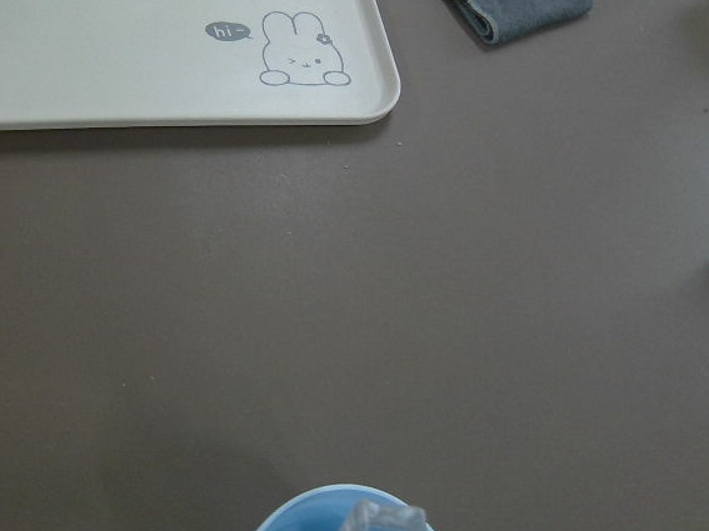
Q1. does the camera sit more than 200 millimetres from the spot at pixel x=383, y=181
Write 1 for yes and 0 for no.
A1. 1

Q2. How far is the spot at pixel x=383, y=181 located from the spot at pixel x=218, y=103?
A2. Approximately 109 millimetres

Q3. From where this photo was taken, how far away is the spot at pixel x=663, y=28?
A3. Approximately 507 millimetres

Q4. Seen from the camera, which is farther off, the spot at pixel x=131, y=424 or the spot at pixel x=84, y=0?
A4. The spot at pixel x=84, y=0

